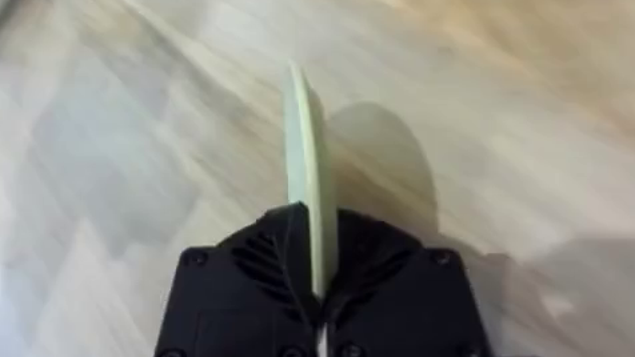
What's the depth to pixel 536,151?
About 21.3 cm from the camera.
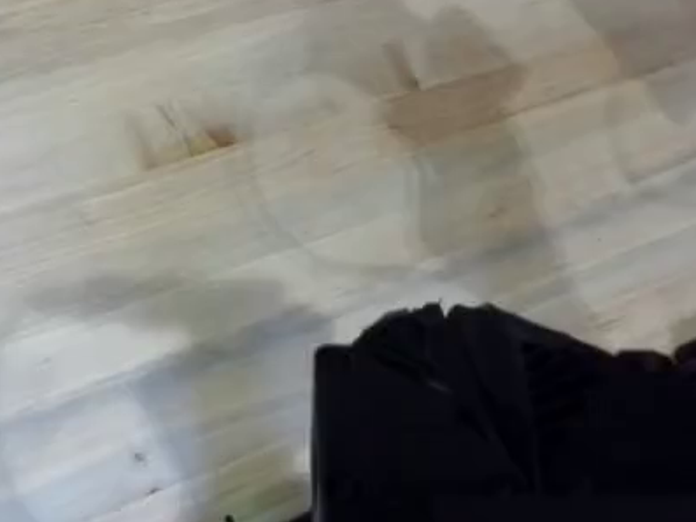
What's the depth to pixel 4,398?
About 43.2 cm from the camera.
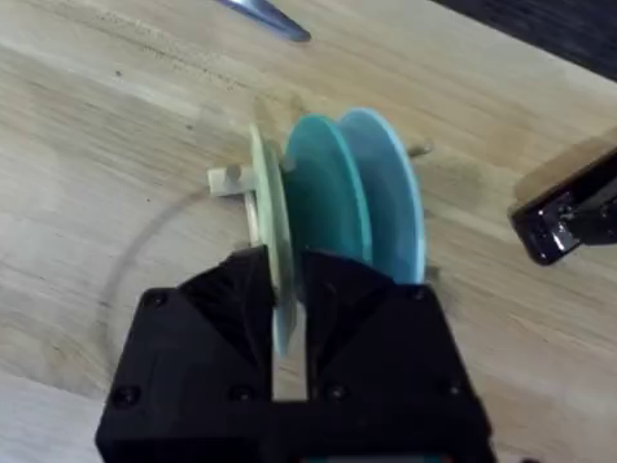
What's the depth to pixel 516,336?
About 33.4 cm from the camera.
